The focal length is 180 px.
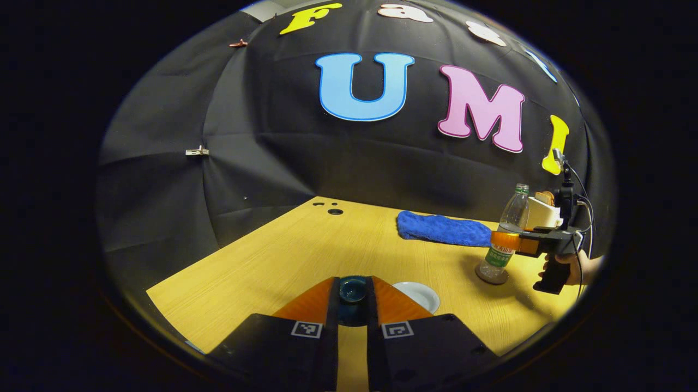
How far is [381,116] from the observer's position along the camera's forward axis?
1.611 feet

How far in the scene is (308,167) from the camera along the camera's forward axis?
66.0 centimetres

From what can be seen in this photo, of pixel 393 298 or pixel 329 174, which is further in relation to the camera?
pixel 329 174

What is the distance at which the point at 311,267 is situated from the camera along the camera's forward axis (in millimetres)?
308

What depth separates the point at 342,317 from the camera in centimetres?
9.8

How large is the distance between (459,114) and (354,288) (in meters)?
0.607

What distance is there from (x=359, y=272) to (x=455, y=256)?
0.251 metres

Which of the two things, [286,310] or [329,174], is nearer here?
[286,310]

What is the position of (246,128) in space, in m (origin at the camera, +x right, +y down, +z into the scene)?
(-0.435, -0.334, 0.583)

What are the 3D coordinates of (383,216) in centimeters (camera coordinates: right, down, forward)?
(11.9, 7.4, 59.1)

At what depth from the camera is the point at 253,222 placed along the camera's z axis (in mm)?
678

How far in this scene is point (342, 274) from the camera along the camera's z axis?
298mm

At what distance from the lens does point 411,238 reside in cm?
44.4

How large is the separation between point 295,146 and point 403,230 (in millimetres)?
519

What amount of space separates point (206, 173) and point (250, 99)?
1.291ft

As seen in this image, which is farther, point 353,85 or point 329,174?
point 329,174

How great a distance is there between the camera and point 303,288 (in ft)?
0.813

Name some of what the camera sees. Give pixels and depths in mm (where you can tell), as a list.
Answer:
- open teacup (417, 295): 204 mm
- tabletop (305, 256): 343 mm
- teacup lid (353, 288): 121 mm
- coaster (500, 279)
